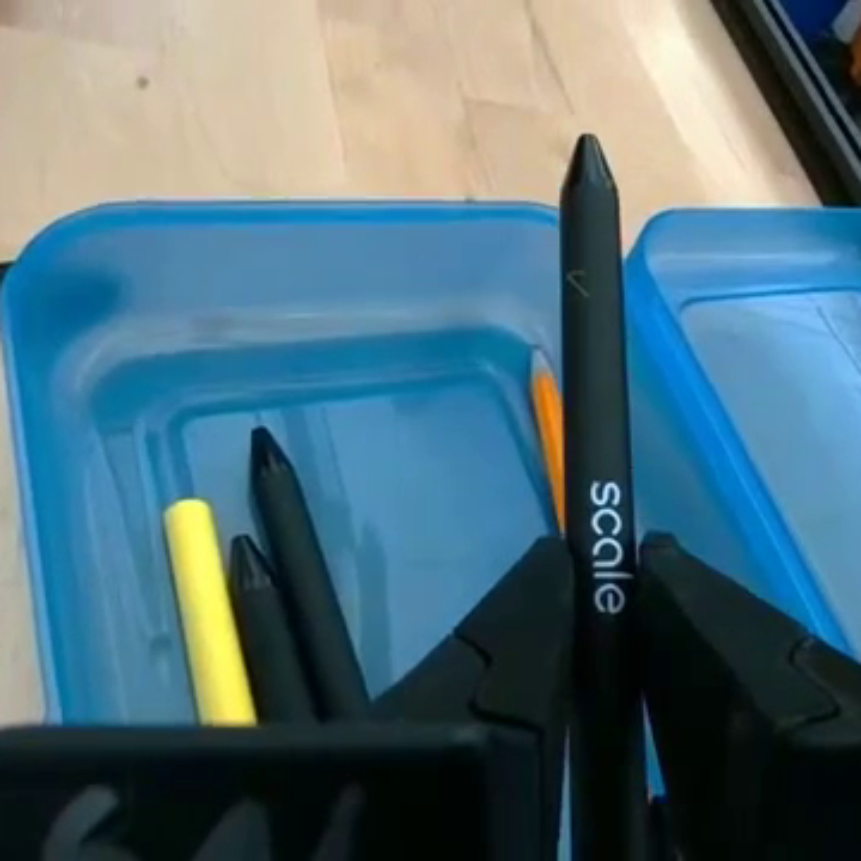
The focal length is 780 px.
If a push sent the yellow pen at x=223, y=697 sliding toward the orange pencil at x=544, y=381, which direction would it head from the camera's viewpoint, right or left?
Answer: right
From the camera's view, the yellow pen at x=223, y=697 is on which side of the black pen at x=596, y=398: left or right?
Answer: left
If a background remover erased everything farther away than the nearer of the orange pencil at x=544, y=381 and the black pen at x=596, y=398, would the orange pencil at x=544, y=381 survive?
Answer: no
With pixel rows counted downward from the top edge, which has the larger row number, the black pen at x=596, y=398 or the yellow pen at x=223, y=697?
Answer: the yellow pen
